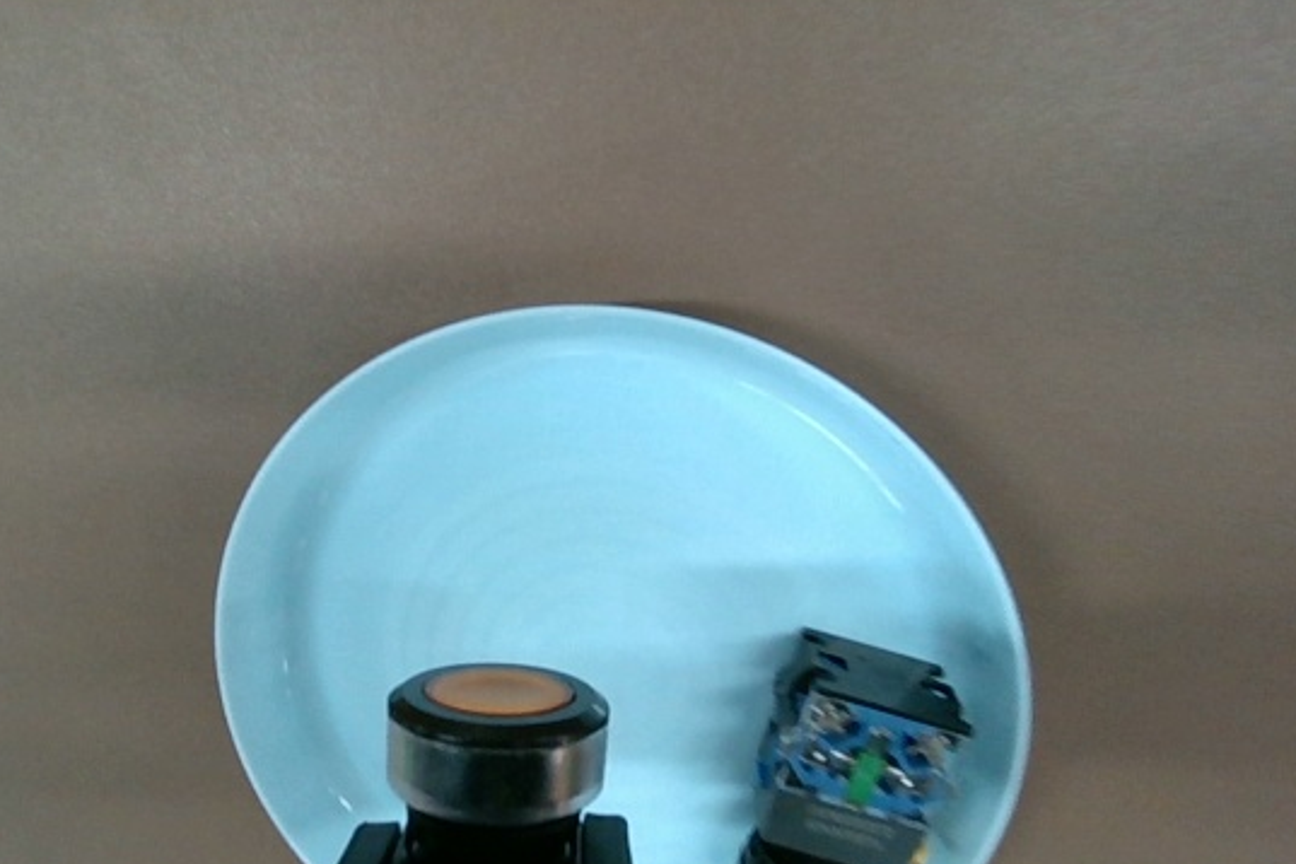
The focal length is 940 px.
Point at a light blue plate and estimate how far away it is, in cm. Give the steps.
Pixel: (619, 498)
Edges: (226, 553), (1027, 677)
Apparent span = sqrt((1027 - 226)^2 + (677 - 553)^2) = 811 px
Physical span: about 17.7 cm
Depth = focal length * physical span / apparent span = 940 * 17.7 / 811 = 20.5 cm
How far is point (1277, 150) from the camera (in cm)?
16.5
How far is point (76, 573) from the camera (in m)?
0.253
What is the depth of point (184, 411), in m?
0.229
